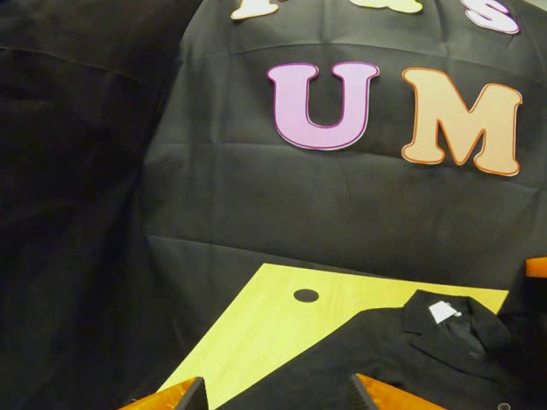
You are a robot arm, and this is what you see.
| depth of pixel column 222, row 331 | 393 mm |
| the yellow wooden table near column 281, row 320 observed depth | 429 mm |
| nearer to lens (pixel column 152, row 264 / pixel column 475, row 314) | pixel column 475, row 314 |
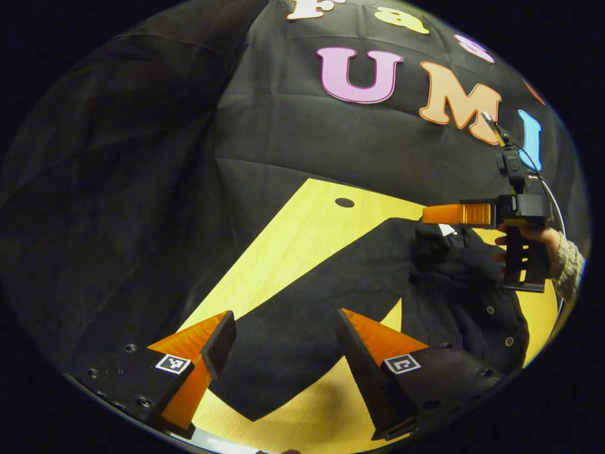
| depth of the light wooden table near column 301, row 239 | 340 mm |
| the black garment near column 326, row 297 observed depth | 237 mm |
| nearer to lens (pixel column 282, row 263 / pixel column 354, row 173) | pixel column 282, row 263 |
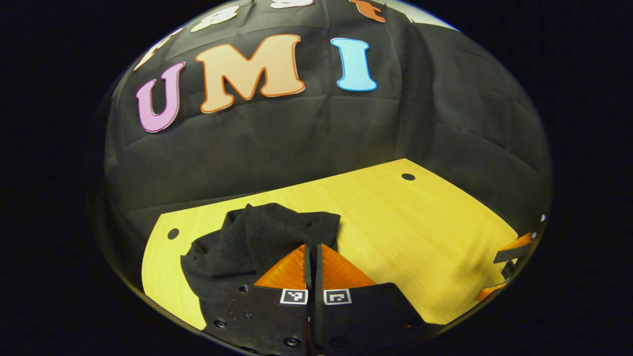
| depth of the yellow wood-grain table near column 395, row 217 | 328 mm |
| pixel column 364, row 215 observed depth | 352 mm |
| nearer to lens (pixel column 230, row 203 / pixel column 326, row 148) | pixel column 230, row 203 |
